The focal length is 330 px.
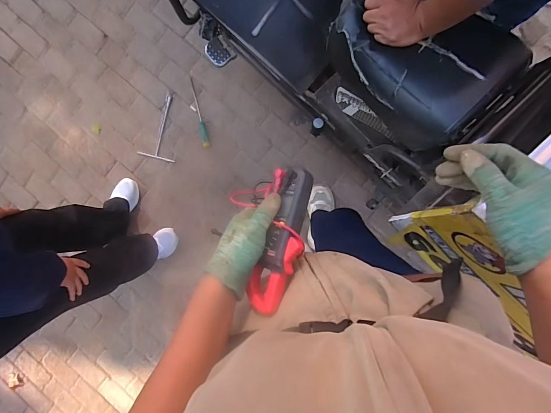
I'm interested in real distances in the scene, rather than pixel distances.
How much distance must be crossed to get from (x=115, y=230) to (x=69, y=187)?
39.4 cm

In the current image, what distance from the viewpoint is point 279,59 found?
3.061 feet

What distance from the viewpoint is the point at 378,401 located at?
0.599 feet

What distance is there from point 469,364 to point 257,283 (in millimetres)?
262

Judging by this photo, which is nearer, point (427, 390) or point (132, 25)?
point (427, 390)

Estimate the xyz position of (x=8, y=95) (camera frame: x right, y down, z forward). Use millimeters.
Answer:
(-1265, -526, 1444)

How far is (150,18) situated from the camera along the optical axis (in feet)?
4.568

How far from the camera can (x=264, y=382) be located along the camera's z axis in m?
0.226

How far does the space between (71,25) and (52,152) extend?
58.4 centimetres

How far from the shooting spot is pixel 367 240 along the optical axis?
1.032 metres

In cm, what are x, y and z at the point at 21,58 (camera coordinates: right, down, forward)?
(-119.0, -68.9, 143.0)

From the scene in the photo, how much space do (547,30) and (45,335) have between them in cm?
251.9

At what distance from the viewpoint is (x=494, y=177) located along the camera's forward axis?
32.6 centimetres

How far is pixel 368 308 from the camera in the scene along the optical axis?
1.209ft

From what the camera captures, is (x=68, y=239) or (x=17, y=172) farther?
(x=17, y=172)

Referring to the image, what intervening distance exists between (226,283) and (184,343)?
3.14 inches

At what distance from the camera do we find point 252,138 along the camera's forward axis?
1455mm

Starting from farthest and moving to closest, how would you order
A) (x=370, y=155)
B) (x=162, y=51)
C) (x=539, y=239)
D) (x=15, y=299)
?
(x=162, y=51)
(x=370, y=155)
(x=15, y=299)
(x=539, y=239)

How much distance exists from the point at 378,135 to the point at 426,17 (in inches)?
12.53

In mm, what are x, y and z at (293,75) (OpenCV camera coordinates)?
(46, -382, 965)

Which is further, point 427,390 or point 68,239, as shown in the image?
point 68,239

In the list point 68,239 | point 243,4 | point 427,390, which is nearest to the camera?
point 427,390

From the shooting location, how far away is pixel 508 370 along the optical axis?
0.708 feet
